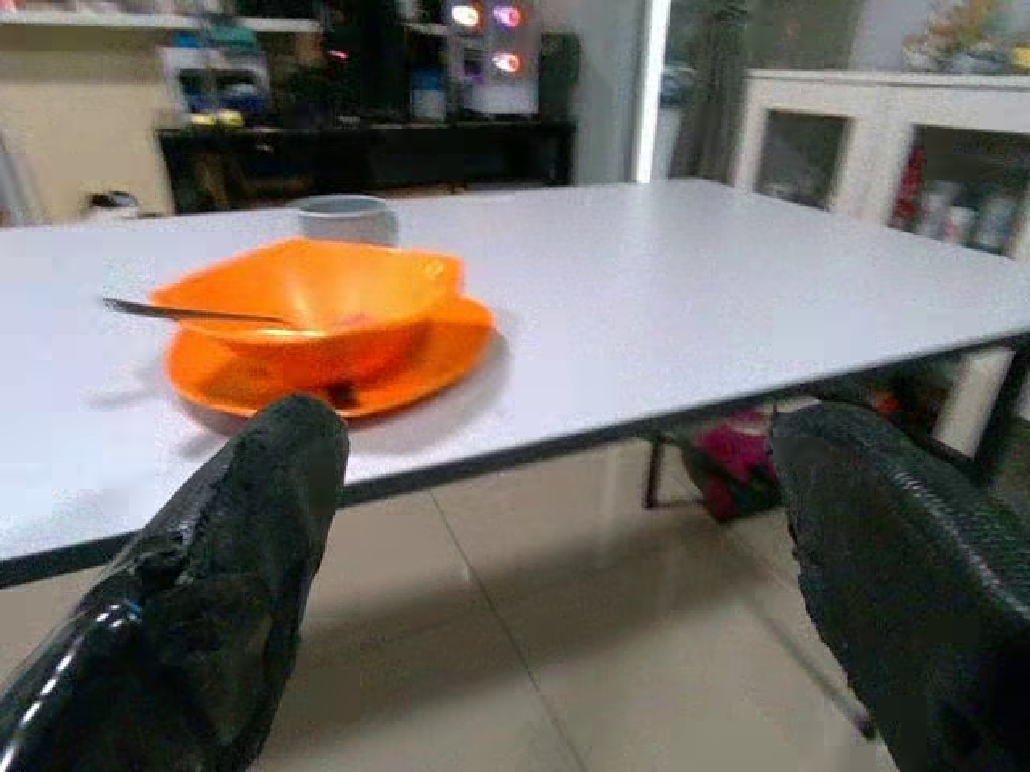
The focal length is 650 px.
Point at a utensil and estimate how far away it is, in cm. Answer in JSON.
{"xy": [158, 309], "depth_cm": 35.2}
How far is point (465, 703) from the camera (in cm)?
89.7
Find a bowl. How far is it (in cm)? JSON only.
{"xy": [359, 301], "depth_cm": 45.7}
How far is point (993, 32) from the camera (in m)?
1.152
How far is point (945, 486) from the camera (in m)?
0.070
